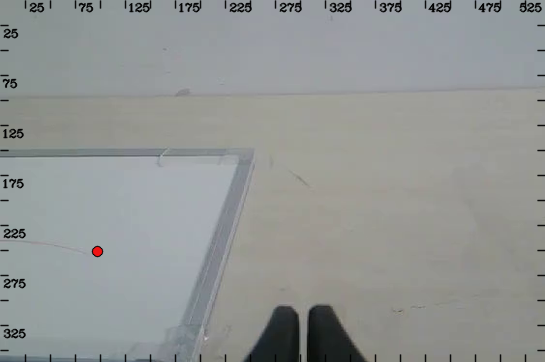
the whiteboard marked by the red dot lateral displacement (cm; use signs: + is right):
-18
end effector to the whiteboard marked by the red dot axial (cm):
28
